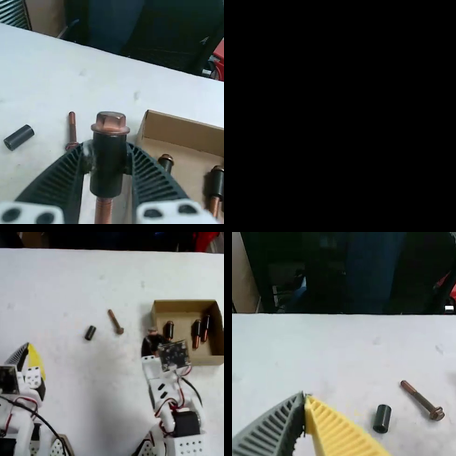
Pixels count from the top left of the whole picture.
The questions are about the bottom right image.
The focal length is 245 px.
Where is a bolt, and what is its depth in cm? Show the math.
Pixel: (422, 399)
Edges: (406, 381), (441, 419)
Apparent size = √((441 − 406)² + (419 − 381)²) = 52 px
Physical size ≈ 7.1 cm
Depth = focal length × physical size / apparent size = 245 × 7.1 / 52 = 33.5 cm
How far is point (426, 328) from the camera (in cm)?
49.9
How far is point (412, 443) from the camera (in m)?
0.294
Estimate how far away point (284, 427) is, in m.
0.097
